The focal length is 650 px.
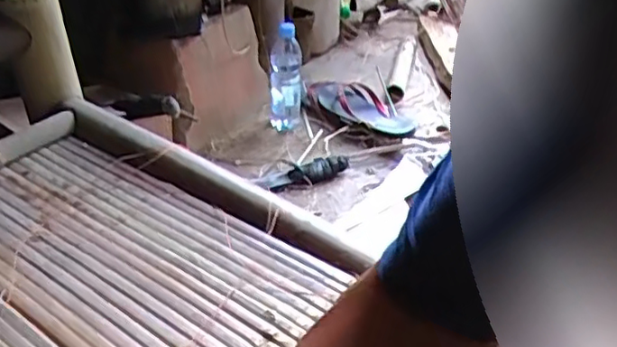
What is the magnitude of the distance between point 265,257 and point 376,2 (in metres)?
1.647

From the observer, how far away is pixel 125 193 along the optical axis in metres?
0.737

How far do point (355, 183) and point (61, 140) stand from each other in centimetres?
65.5

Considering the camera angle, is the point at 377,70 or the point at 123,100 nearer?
the point at 123,100

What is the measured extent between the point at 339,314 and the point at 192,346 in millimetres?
294

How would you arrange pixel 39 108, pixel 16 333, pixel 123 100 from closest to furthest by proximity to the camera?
pixel 16 333 < pixel 39 108 < pixel 123 100

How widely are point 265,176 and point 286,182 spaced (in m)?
0.044

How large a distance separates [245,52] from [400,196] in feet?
1.606

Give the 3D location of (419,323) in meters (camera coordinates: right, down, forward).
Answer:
(0.050, 0.068, 0.294)

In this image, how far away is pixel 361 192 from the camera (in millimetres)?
1304

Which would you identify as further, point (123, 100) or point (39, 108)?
point (123, 100)

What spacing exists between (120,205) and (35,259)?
0.108 m

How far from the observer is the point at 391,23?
6.777 feet

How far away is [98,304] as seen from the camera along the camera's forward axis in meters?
0.590

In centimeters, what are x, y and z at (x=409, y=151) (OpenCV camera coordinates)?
(21.6, -4.7, 139.5)

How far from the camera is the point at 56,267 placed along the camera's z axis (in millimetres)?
631

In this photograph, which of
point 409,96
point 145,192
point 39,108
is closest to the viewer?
point 145,192

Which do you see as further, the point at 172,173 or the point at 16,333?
the point at 172,173

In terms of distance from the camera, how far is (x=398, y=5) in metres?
2.190

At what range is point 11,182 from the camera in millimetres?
756

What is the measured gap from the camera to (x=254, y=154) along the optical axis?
1.410 metres

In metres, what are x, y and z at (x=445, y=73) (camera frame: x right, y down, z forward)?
(0.373, -0.272, 1.774)

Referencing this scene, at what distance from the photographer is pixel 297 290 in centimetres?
61.3
